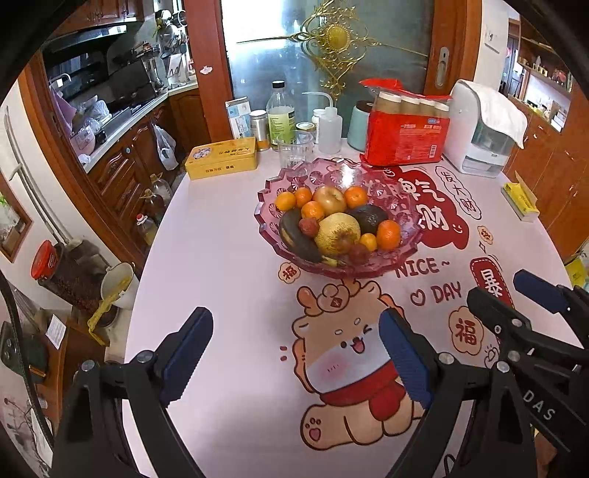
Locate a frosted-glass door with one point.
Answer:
(328, 66)

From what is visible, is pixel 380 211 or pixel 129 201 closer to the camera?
pixel 380 211

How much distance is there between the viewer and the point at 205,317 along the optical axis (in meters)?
0.104

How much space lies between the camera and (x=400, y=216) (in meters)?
0.367

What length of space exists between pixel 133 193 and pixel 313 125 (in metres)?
1.260

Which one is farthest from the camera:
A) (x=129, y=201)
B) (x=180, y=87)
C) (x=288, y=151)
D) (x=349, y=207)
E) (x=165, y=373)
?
(x=180, y=87)

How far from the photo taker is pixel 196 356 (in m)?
0.089

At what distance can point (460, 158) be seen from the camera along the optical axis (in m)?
0.506

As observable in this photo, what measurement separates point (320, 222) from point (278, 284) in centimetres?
11.7

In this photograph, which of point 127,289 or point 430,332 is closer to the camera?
point 430,332

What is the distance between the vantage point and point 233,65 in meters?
0.461

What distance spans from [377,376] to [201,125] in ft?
7.231

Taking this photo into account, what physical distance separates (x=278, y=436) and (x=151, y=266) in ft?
1.201

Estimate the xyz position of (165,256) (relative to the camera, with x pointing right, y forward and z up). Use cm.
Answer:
(-24.7, 39.0, -1.4)

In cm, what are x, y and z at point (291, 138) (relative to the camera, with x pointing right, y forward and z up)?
(-0.6, 55.0, 29.6)

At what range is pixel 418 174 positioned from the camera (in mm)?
525

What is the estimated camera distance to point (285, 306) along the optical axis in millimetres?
328

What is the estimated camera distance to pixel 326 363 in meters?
0.274
